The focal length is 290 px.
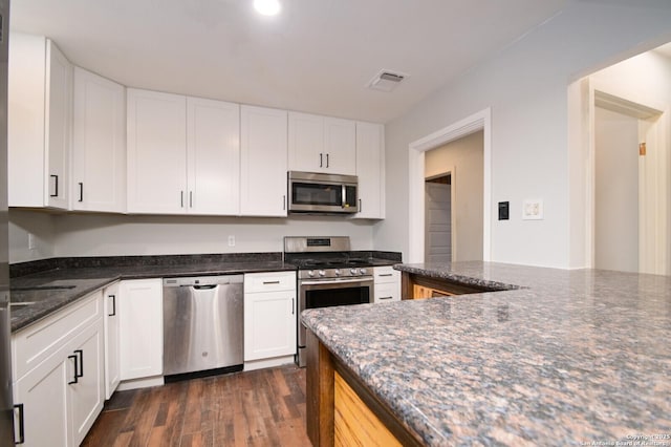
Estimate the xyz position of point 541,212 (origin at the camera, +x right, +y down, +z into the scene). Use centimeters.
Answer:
(121, -6, 169)

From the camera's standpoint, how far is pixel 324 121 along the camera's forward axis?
312cm

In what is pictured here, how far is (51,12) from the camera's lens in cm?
161

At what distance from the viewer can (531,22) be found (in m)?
1.68

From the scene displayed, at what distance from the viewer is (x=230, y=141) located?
278 centimetres

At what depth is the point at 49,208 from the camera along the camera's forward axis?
192cm

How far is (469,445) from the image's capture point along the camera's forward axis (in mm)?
295

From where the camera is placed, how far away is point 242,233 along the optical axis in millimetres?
3084

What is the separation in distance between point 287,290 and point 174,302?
91 centimetres

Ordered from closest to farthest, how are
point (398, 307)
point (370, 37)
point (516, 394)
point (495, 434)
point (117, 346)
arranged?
point (495, 434)
point (516, 394)
point (398, 307)
point (370, 37)
point (117, 346)

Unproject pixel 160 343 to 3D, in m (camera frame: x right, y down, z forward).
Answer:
(-1.38, 0.95, 2.28)

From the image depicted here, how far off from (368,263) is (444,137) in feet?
4.58

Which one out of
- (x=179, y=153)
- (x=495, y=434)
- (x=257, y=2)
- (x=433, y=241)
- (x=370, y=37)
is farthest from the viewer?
(x=433, y=241)

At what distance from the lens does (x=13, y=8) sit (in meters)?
1.57

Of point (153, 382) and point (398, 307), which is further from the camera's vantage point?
point (153, 382)

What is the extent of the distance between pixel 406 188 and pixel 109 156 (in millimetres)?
2669

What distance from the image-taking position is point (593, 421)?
33cm

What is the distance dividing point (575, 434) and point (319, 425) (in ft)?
2.06

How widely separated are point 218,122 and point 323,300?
1.96 m

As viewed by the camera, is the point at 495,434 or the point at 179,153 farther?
the point at 179,153

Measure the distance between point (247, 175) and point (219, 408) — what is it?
1945 mm

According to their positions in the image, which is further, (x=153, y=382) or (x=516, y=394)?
(x=153, y=382)

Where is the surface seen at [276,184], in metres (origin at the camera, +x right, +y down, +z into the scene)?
(-0.60, -0.40, 2.93)
